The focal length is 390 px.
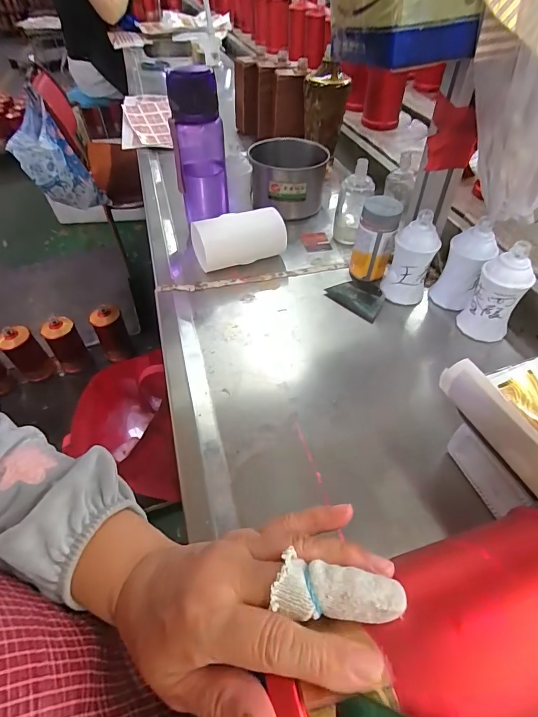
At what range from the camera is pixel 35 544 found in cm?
22.9

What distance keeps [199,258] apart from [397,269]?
27.9 centimetres

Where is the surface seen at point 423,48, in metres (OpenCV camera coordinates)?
(0.135, -0.271, 0.337)

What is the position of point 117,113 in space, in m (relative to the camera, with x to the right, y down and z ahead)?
(-0.852, -1.375, 2.168)

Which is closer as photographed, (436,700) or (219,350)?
(436,700)

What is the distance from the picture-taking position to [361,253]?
54.4cm

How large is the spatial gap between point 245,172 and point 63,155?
31.57 inches

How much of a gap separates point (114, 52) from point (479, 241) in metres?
2.075

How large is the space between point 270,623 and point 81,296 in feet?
4.681

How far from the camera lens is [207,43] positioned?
4.640 ft

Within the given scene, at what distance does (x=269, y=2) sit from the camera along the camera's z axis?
1480 mm

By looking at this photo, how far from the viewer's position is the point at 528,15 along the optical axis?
326 millimetres

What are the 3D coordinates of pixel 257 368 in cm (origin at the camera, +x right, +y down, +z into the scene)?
(-1.3, 1.1, 45.4)

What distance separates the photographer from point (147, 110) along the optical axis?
0.952 meters

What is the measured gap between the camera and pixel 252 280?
57.1 centimetres

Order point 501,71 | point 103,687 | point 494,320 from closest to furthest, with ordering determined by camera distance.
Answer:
point 103,687
point 501,71
point 494,320

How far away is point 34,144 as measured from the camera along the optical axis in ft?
3.453

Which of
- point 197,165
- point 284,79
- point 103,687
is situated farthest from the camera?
point 284,79

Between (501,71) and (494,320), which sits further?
(494,320)

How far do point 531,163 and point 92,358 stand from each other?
3.908ft

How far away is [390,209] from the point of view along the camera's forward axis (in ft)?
1.643

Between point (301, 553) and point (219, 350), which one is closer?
point (301, 553)

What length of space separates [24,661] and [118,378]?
71.1cm
